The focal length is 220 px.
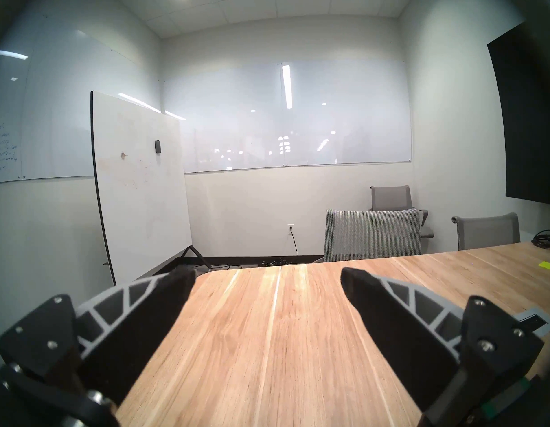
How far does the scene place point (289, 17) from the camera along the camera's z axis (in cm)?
225.6

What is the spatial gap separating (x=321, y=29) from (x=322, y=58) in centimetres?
37.8

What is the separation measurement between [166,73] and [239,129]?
4.061 feet

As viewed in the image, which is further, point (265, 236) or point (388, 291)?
point (265, 236)

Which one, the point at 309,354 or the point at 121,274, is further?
the point at 121,274

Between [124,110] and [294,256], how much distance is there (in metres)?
2.29

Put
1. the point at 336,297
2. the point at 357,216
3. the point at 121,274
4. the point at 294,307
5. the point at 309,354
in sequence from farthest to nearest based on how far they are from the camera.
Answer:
the point at 121,274 > the point at 357,216 > the point at 336,297 > the point at 294,307 > the point at 309,354

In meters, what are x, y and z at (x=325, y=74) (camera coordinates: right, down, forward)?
(0.573, -1.566, 2.334)

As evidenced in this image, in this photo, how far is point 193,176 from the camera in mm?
2663

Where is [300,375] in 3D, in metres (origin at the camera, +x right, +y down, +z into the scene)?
(0.046, 0.288, 0.359)

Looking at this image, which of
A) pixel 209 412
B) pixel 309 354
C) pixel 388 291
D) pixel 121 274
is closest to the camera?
pixel 388 291

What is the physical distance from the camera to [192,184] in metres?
2.68

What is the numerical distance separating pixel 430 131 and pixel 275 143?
1.61 m

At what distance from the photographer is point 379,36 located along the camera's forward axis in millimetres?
2193

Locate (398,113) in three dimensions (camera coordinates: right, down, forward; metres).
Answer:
(1.402, -1.124, 2.316)

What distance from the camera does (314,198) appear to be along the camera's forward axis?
100.47 inches

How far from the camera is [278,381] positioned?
348 millimetres

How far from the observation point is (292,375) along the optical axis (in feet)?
1.18

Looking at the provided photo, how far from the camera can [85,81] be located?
1388 millimetres

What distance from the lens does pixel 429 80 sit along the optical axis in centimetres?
183.1

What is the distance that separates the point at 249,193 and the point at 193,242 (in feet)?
3.28

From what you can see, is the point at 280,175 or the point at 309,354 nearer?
the point at 309,354

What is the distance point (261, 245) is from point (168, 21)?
290.1 cm
